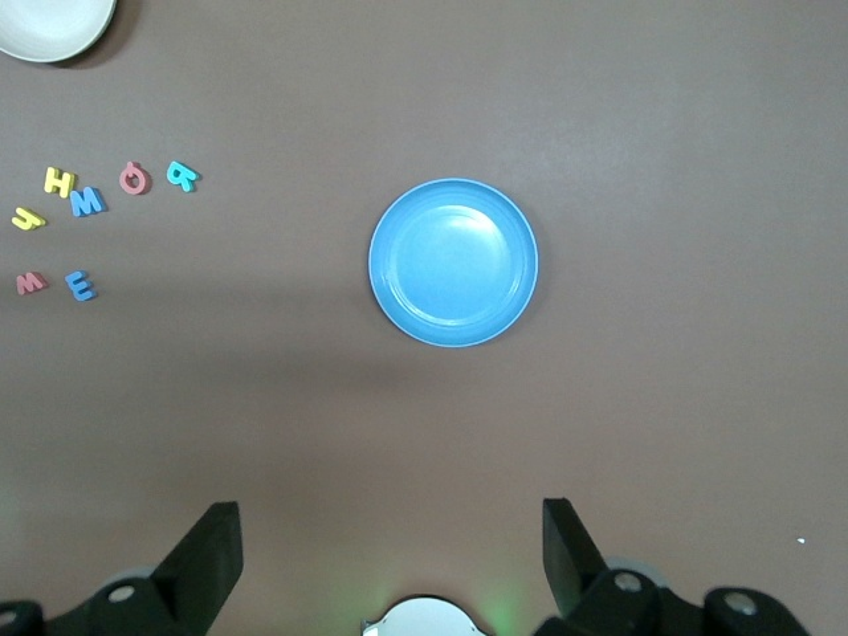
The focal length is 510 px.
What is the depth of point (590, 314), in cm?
61.9
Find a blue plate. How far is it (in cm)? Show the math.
Pixel: (455, 255)
Opposite edges: (369, 263), (537, 263)
Apparent span = 537 − 369 = 168 px
Real span ≈ 19.6 cm
Depth = focal length × real span ÷ apparent span = 510 × 19.6 ÷ 168 = 59.5 cm
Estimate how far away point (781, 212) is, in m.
0.578
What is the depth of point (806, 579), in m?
0.668
